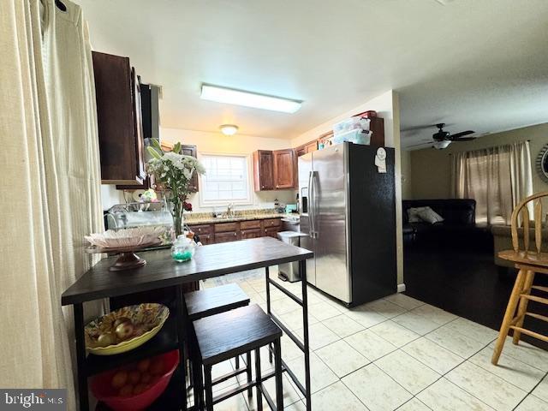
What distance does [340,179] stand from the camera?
2318mm

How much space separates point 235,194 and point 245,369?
11.3 ft

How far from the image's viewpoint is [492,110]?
3652 mm

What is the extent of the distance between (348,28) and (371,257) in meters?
2.17

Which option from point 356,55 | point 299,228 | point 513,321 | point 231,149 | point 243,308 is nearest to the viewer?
point 243,308

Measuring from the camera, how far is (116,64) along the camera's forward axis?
1.18 meters

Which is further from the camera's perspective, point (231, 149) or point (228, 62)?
point (231, 149)

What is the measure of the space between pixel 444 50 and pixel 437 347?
2.62 m

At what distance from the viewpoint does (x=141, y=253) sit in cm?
128

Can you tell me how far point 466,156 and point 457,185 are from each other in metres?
0.78

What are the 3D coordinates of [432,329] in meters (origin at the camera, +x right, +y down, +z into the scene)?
(1.45, 1.13, 1.94)

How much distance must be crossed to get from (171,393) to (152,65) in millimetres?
2561

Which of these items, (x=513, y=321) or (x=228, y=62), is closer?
(x=513, y=321)

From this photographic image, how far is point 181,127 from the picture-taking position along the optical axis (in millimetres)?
3840

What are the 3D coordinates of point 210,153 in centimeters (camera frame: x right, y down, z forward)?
(-127, -103, 422)

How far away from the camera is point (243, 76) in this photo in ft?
7.50

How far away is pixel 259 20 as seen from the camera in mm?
1554

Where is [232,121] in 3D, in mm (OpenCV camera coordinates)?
(-704, -1429, 3592)

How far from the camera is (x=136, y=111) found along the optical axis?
1322 millimetres

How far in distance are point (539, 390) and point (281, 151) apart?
408 cm

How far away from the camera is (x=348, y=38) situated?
1767mm

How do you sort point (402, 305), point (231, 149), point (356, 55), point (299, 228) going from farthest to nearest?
point (231, 149) > point (299, 228) > point (402, 305) > point (356, 55)

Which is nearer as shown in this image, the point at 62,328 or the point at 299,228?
the point at 62,328
